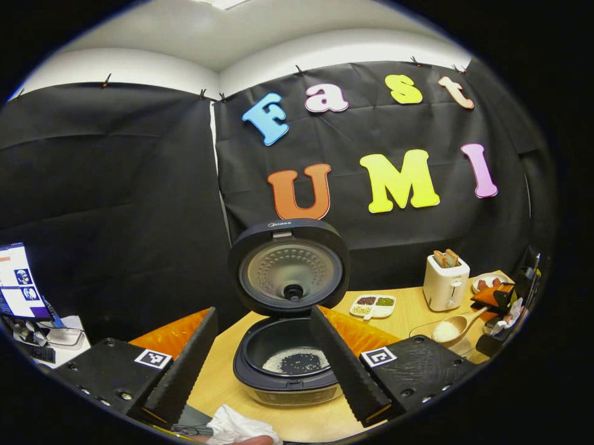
Q1. What is the direct line distance between pixel <237, 210> and the divided dish at <372, 303>?
A1. Around 78.5 centimetres, point to point.

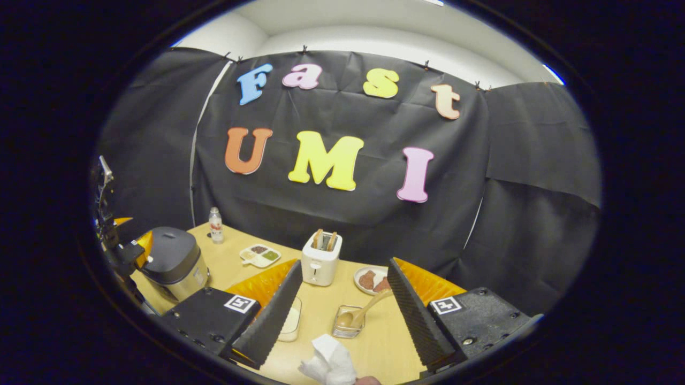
Q2. What is the direct line distance between the white toaster at <320, 261> and pixel <365, 162>?
A2. Around 59.3 centimetres, point to point.

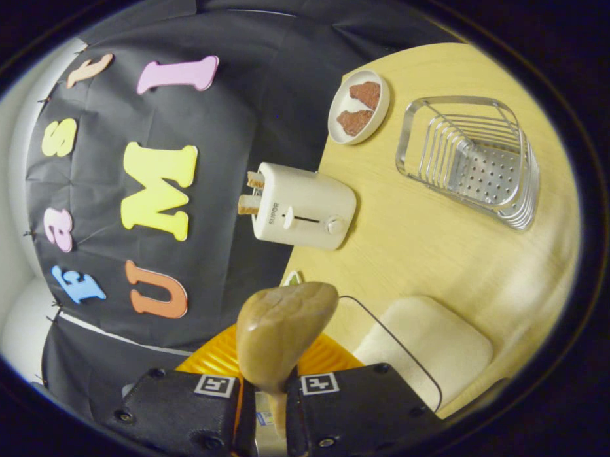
Q3. What is the direct line distance between the white toaster at <302, 204> and pixel <309, 365>?
A3. Around 27.6 centimetres, point to point.

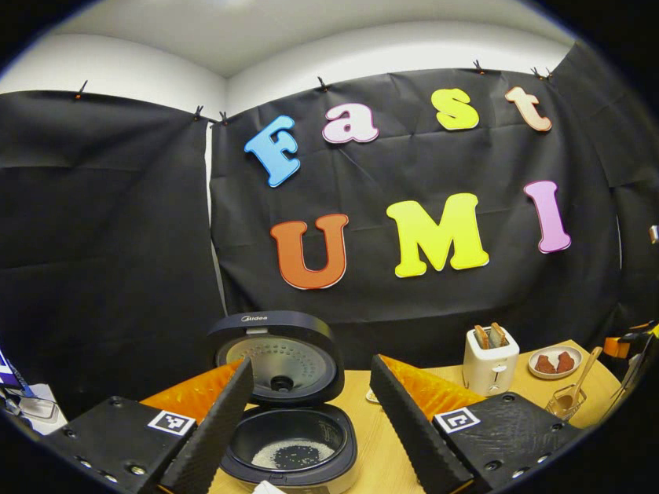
Q4. What is the direct line distance between pixel <293, 163> and pixel <324, 286>?
A4. Around 55.0 centimetres, point to point.

